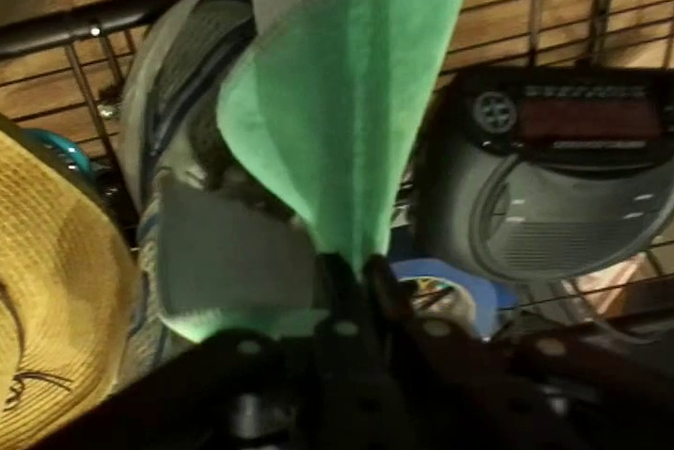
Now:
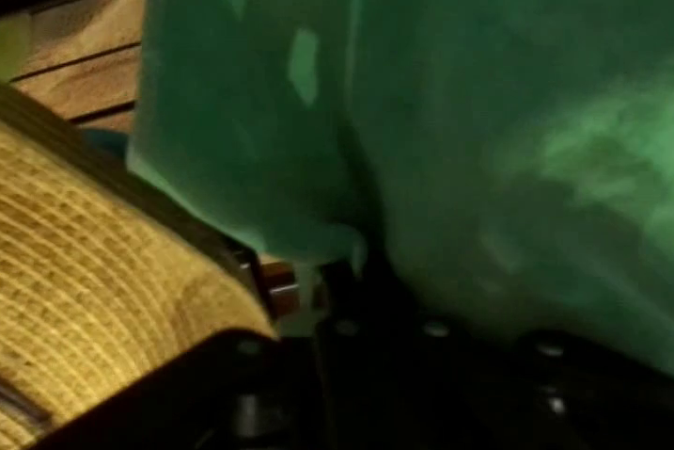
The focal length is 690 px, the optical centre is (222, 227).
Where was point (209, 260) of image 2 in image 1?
[90, 195]
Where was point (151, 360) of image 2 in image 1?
[65, 263]
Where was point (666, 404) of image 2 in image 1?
on the gripper
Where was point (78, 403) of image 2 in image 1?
[21, 282]
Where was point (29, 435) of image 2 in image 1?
out of view
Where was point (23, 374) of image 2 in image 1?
out of view
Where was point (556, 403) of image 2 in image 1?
on the gripper
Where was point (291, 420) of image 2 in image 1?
on the gripper
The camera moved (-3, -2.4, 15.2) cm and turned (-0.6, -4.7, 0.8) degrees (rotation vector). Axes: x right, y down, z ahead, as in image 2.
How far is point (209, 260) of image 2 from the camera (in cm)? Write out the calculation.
In image 1: (90, 195)
Lens distortion: small
Without the rotation = (90, 195) rotated by (0.6, 4.7, -0.8) degrees = (147, 190)
Parallax in y = 190 - 260 = -70 px
Pixels from centre = 190 - 227 = -37 px
Depth = (focal length * move down - pixels from centre * move ahead) / parallax = (690 * (-2.4) - (-37) * 15.2) / (-70) = (-1656 - (-562.4)) / (-70) = -1093.6 / (-70) = 15.6 cm
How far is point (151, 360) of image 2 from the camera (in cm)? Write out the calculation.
In image 1: (65, 263)
Lens distortion: small
Without the rotation = (65, 263) rotated by (0.6, 4.7, -0.8) degrees = (124, 257)
Parallax in y = 257 - 360 = -103 px
Pixels from centre = 257 - 227 = 30 px
Depth = (focal length * move down - pixels from centre * move ahead) / parallax = (690 * (-2.4) - 30 * 15.2) / (-103) = (-1656 - 456) / (-103) = -2112 / (-103) = 20.5 cm
